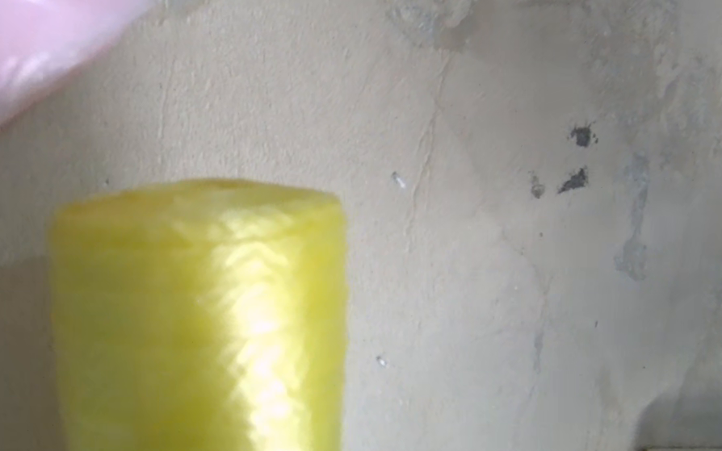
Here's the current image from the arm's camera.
[request] I'd like the distance from the camera to point (646, 239). [cm] Number only.
[reply] 30.1
[request] Point (371, 411) vs point (656, 368): is the first one farther from the camera? Return a boolean.
[reply] false
[request] Distance of point (132, 436) from the lens in cm? Number only.
[reply] 5.7
[request] Tell me the distance between the camera and point (670, 315). [cm] Number only.
[reply] 32.7
